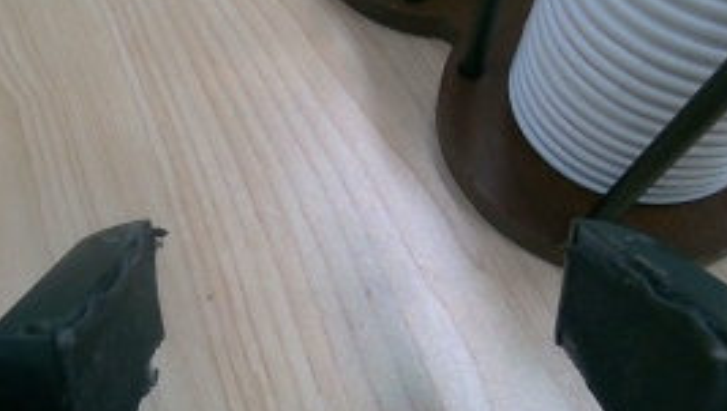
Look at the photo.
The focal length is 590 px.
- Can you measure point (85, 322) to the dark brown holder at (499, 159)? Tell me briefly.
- approx 14.0 cm
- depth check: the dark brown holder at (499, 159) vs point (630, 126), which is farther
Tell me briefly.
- The dark brown holder at (499, 159) is further away.
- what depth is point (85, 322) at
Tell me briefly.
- Close to 6.7 cm.
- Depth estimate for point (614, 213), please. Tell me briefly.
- Its depth is about 15.3 cm.
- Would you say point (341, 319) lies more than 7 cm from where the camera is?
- Yes.
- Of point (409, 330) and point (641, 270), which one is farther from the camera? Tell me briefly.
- Looks like point (409, 330).
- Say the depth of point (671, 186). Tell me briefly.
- About 16.6 cm from the camera.
